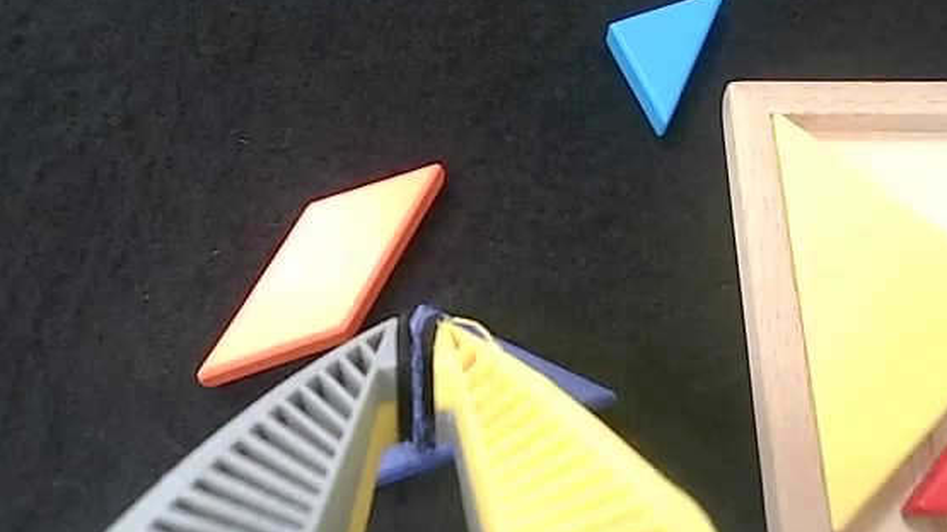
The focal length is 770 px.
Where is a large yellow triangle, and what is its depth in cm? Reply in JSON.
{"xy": [881, 326], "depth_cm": 16.8}
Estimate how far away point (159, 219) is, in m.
0.204
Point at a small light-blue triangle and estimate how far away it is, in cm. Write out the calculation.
Location: (668, 50)
Opposite edges: (608, 26), (695, 64)
Apparent size = sqrt((695 - 608)^2 + (64 - 26)^2) = 95 px
Real size: about 2.5 cm
Distance = focal length * real size / apparent size = 770 * 2.5 / 95 = 20.3 cm
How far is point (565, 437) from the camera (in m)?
0.103
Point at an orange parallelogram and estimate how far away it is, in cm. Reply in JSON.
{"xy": [326, 271], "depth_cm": 18.6}
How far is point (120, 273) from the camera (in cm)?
19.9
